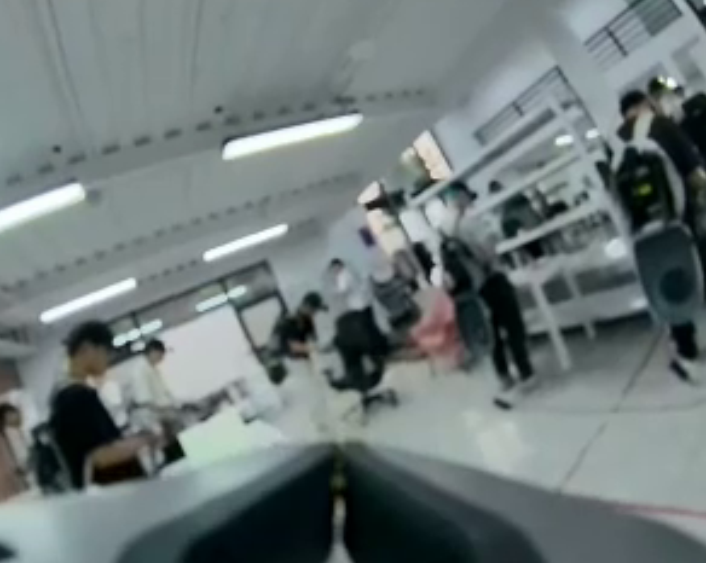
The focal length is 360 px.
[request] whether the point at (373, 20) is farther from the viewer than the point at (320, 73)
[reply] No
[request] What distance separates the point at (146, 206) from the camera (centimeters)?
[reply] 334 cm
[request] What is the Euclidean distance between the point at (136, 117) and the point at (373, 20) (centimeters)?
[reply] 181 cm
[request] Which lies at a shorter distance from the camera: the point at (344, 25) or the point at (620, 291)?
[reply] The point at (344, 25)
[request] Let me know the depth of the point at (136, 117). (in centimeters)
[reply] 208 cm
